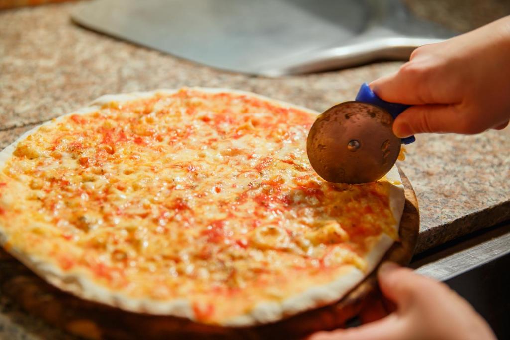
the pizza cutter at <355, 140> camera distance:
53.9 cm
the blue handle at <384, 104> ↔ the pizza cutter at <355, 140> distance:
3.1 cm
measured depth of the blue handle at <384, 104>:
53.7 cm
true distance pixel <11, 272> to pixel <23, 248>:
2.0 cm
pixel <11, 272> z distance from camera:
49.2 cm
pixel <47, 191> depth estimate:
53.8 cm
